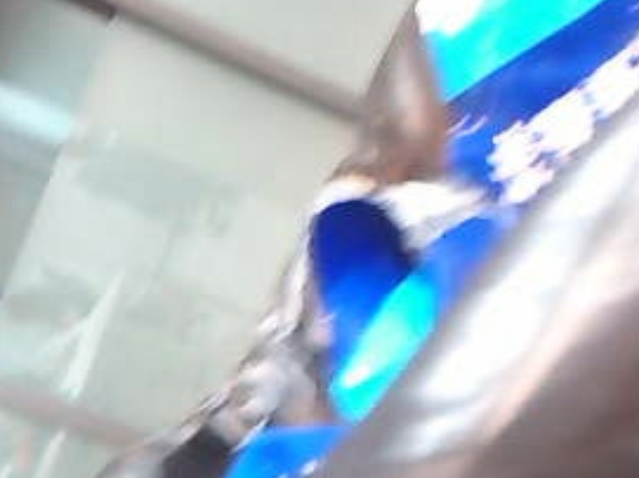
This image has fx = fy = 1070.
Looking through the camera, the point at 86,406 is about 103.3in away.
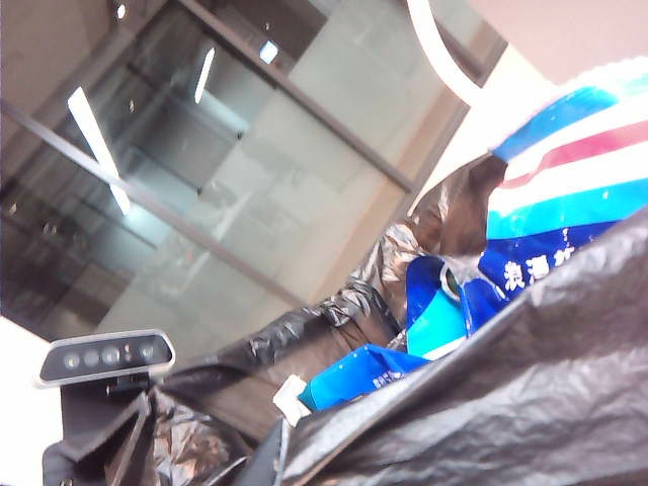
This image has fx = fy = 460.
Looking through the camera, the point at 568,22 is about 25.3in away.
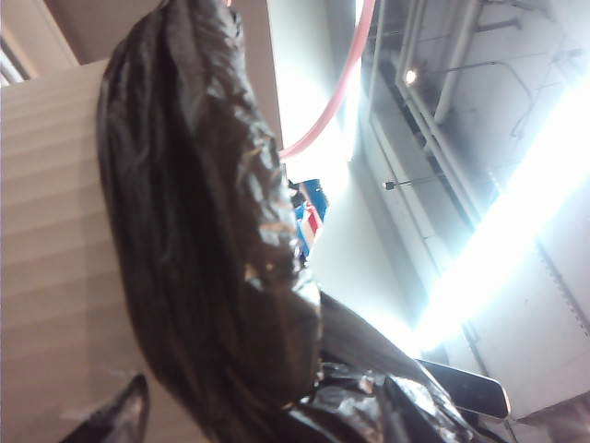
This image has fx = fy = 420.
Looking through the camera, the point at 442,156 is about 187.0in away.
